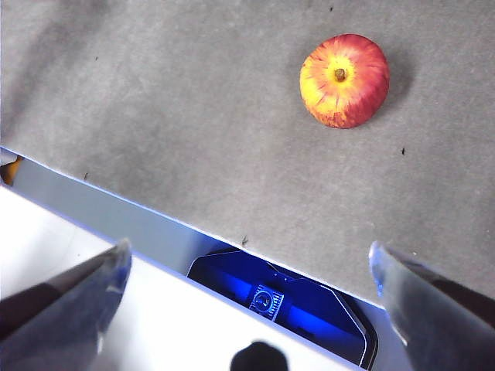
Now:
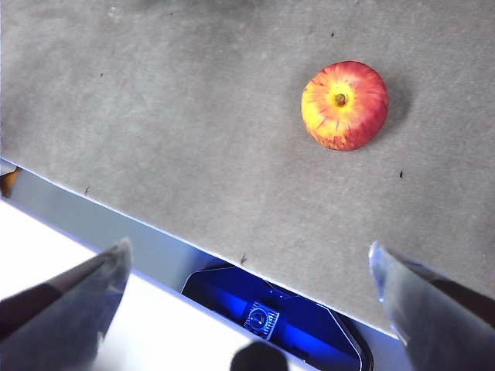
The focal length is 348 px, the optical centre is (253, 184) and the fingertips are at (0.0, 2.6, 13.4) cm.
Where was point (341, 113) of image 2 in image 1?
[341, 88]
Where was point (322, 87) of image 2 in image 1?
[321, 62]
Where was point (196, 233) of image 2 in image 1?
[197, 215]
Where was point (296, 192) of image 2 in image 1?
[297, 172]
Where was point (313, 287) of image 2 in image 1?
[315, 267]
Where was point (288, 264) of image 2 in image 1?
[290, 245]
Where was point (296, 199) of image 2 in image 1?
[297, 179]
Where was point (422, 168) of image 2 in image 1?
[425, 144]
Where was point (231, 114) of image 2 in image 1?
[229, 94]
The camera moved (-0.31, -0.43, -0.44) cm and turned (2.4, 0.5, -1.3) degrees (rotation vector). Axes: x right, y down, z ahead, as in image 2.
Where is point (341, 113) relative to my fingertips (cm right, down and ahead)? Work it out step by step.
Match in image 1: (341, 88)
Lens distortion: small
Corrected for the turn = (341, 88) rotated by (-2.4, -0.5, 1.3) degrees = (339, 106)
Parallax in y = 106 − 113 = -7 px, too small to triangulate
Depth by eye ≈ 27.5 cm
Right of the camera = (x − centre x) × depth / focal length = (341 − 253) × 27.5 / 348 = 7.0 cm
Down from the camera = (y − centre y) × depth / focal length = (113 − 184) × 27.5 / 348 = -5.6 cm
Offset = (right, down, depth) − fingertips = (7.0, -5.6, 27.5) − (0.0, 2.6, 13.4) = (7.0, -8.2, 14.1) cm
Between the fingers? no
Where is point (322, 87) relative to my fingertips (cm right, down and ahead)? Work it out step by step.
Match in image 1: (321, 62)
Lens distortion: small
Corrected for the turn = (321, 62) rotated by (-2.4, -0.5, 1.3) degrees = (319, 80)
Parallax in y = 80 − 87 = -7 px, too small to triangulate
Depth by eye ≈ 28.0 cm
Right of the camera = (x − centre x) × depth / focal length = (322 − 253) × 28.0 / 348 = 5.6 cm
Down from the camera = (y − centre y) × depth / focal length = (87 − 184) × 28.0 / 348 = -7.8 cm
Offset = (right, down, depth) − fingertips = (5.6, -7.8, 28.0) − (0.0, 2.6, 13.4) = (5.6, -10.4, 14.6) cm
Between the fingers? no
